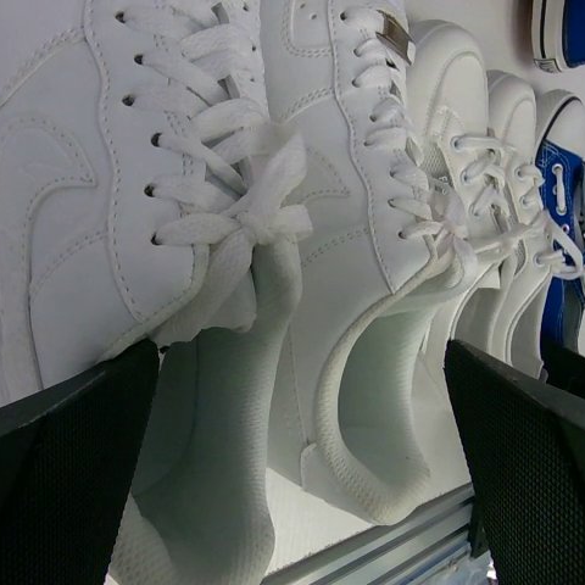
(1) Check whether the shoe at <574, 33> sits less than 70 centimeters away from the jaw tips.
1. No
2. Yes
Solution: 2
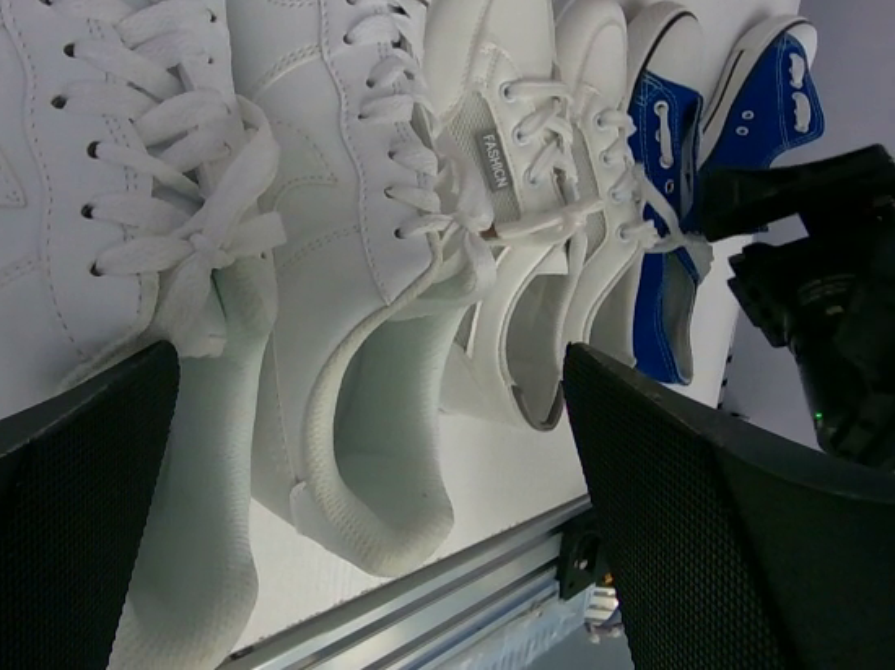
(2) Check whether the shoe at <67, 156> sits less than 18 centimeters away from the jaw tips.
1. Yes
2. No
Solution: 1
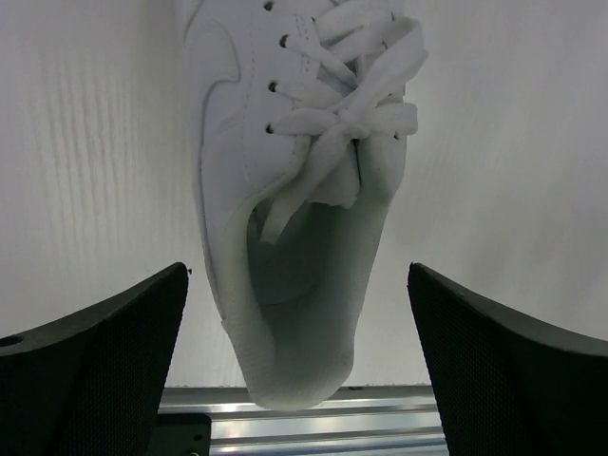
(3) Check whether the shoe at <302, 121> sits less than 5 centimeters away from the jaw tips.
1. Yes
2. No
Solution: 2
